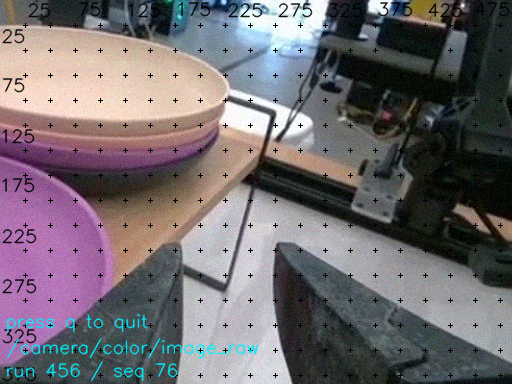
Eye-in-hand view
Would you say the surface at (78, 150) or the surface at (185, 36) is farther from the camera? The surface at (185, 36)
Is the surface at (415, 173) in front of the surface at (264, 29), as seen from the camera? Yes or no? Yes
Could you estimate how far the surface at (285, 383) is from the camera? ~390 mm
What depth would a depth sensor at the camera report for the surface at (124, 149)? ~249 mm
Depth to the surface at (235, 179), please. ~350 mm
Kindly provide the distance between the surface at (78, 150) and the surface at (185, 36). ~4374 mm
